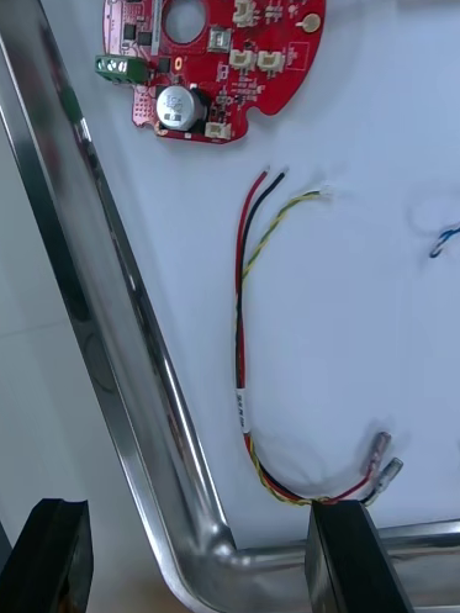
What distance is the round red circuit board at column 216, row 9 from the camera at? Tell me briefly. The round red circuit board at column 216, row 9 sits 17.7 cm from the camera.
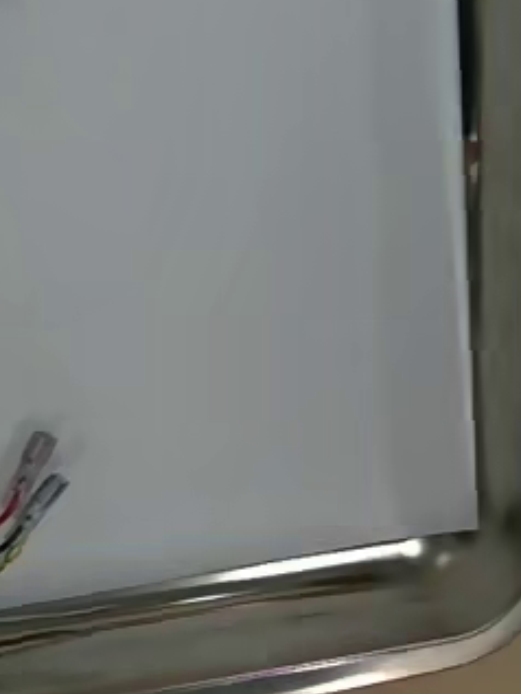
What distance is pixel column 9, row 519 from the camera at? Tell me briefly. Pixel column 9, row 519 sits 24.1 cm from the camera.
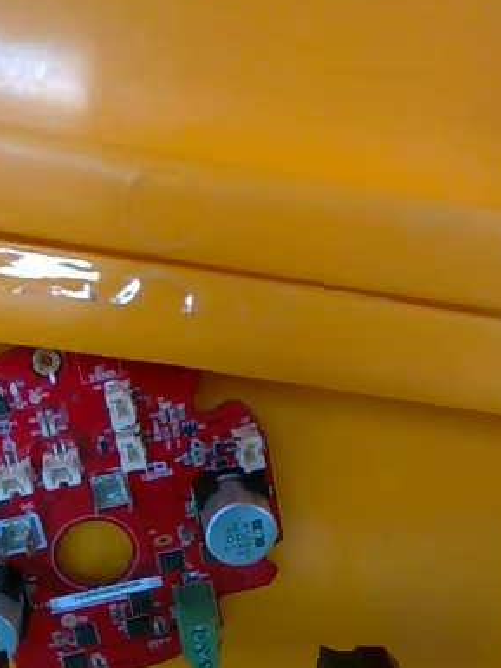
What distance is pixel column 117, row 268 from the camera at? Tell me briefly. Pixel column 117, row 268 sits 9.9 cm from the camera.
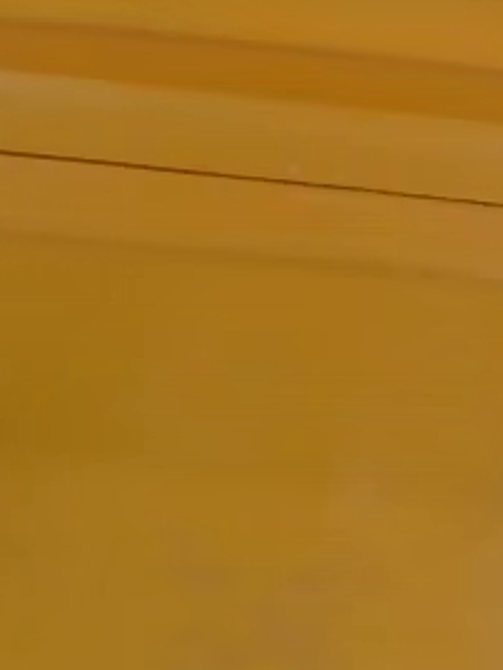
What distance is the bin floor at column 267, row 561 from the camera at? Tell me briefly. The bin floor at column 267, row 561 sits 29.3 cm from the camera.
